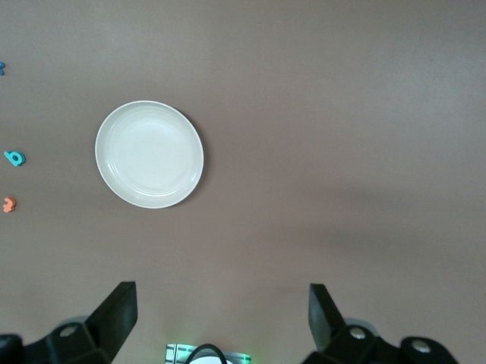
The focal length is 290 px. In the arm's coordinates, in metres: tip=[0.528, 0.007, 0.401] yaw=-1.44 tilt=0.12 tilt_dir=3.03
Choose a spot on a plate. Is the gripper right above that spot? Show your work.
Plate: at (149, 155)
Spot straight below the gripper: (243, 164)
Error right in the image ≈ -0.177 m
Error up in the image ≈ 0.020 m
Image right, in the arm's axes = (cos(yaw), sin(yaw)) = (cos(-1.44), sin(-1.44)) = (0.130, -0.991)
Image up, in the arm's axes = (-sin(yaw), cos(yaw)) = (0.991, 0.130)
Move = error right × image right + error up × image up = -0.177 × (0.130, -0.991) + 0.020 × (0.991, 0.130) = (-0.003, 0.178) m
New position = tip + move = (0.528, 0.007) + (-0.003, 0.178) = (0.525, 0.185) m
Length of the move = √((-0.003)² + 0.178²) = 0.178 m
Lined up (within 0.02 m)? 0.178 ≥ 0.02, so no
